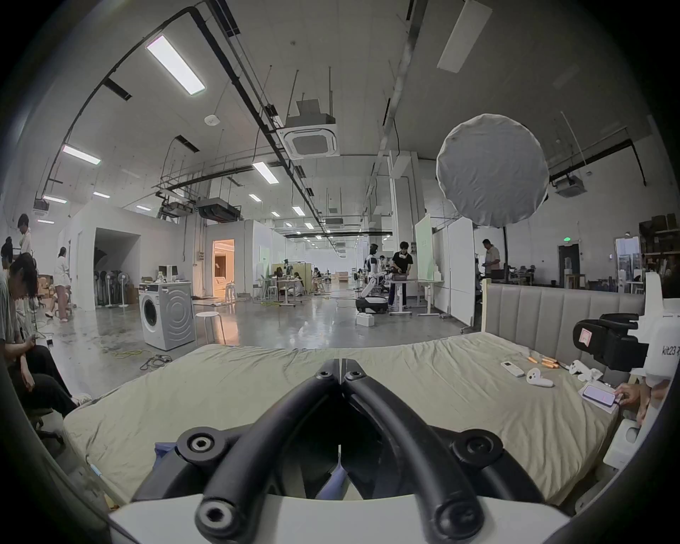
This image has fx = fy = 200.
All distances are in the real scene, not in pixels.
Q1. Tell me the distance between the spot at pixel [403, 122] and the spot at pixel [206, 378].
A1. 6.61 m

Q2. Distance of the spot at pixel [206, 378] from the lens?
A2. 0.70 m

Q3. Please estimate how far the spot at pixel [283, 318] lies from the spot at pixel [320, 188].
A3. 5.99 m

Q4. Let me know the depth of the spot at pixel [320, 188].
A4. 8.06 m

